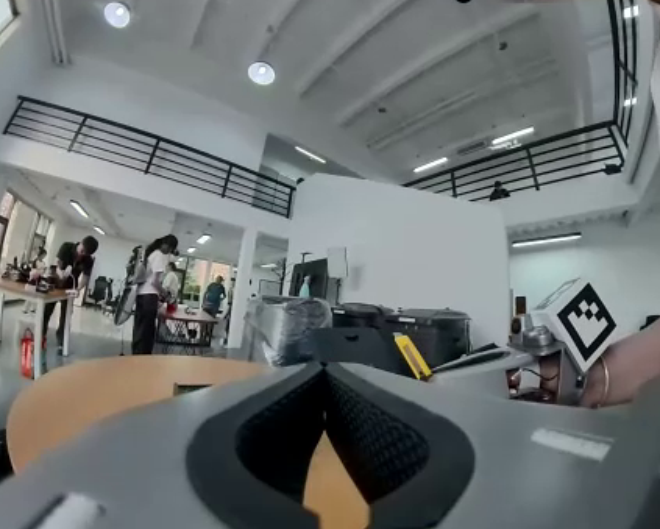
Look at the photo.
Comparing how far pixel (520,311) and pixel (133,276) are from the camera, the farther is pixel (520,311).
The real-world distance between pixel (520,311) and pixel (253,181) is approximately 16.9ft.
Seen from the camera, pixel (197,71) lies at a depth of 12.0ft.
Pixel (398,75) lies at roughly 14.0ft from the camera.
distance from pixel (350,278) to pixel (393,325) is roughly 5.4ft
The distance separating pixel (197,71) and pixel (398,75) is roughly 14.5ft.
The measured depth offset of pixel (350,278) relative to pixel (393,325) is 5.3ft.
